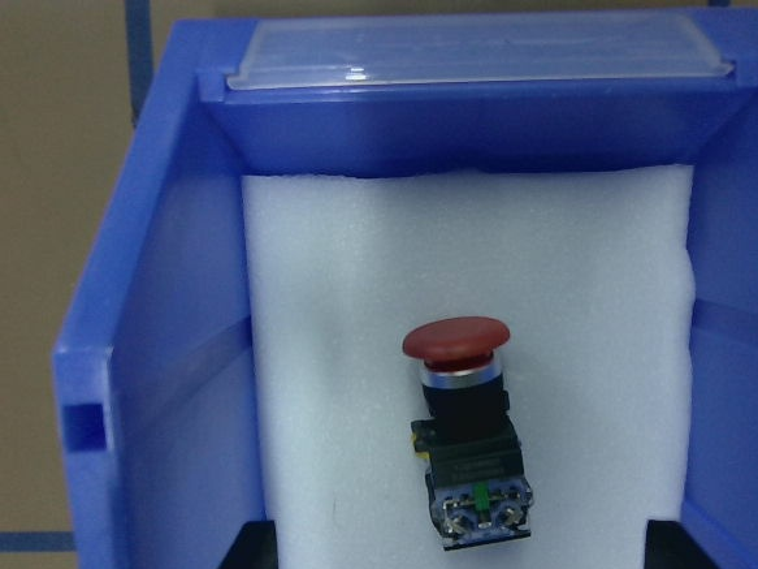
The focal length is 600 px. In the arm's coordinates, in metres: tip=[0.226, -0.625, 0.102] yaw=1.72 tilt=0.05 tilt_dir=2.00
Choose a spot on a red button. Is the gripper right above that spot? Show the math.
Red button: pixel (462, 430)
Where the gripper would land: (449, 465)
Error right in the picture ≈ 0.005 m
Error up in the picture ≈ 0.011 m
Picture right, in the arm's axes = (cos(yaw), sin(yaw)) = (cos(1.72), sin(1.72)) = (-0.149, 0.989)
Picture up, in the arm's axes = (-sin(yaw), cos(yaw)) = (-0.989, -0.149)
Move = error right × picture right + error up × picture up = 0.005 × (-0.149, 0.989) + 0.011 × (-0.989, -0.149) = (-0.012, 0.003) m
Goal = tip + move = (0.226, -0.625) + (-0.012, 0.003) = (0.214, -0.622) m
Length of the move = √((-0.012)² + 0.003²) = 0.012 m
Lined up (within 0.02 m)? 0.012 < 0.02, so yes
